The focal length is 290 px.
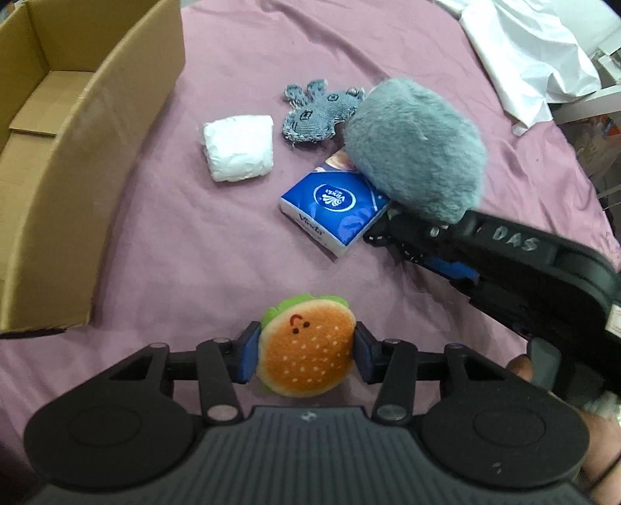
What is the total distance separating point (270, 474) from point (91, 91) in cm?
13.8

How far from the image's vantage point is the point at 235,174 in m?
0.158

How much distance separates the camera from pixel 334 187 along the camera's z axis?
0.539 feet

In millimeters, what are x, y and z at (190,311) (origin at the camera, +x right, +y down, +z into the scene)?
(-65, 29, 150)

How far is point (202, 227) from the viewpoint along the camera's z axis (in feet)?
0.531

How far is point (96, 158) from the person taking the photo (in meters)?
0.101

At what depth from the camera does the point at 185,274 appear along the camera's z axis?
154 mm

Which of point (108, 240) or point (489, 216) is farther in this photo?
point (108, 240)

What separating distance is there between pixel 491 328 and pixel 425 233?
112mm

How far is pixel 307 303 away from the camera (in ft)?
0.425

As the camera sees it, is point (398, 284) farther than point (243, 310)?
Yes

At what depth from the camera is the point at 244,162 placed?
0.506 feet

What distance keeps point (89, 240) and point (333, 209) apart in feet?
0.435

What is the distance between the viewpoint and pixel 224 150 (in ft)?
0.486

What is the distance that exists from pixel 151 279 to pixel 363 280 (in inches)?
5.02

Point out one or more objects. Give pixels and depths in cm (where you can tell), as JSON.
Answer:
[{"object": "denim toy", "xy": [318, 113], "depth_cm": 17.6}, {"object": "grey plush", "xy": [415, 148], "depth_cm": 12.9}, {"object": "blue tissue pack", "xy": [334, 206], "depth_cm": 16.0}, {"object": "white sheet", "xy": [524, 51]}, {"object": "hamburger plush", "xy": [307, 350], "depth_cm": 12.1}, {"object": "open cardboard box", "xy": [78, 155], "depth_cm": 8.5}]

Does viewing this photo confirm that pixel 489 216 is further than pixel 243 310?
No

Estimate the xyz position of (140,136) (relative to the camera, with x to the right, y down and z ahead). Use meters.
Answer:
(-0.098, -0.072, 0.138)
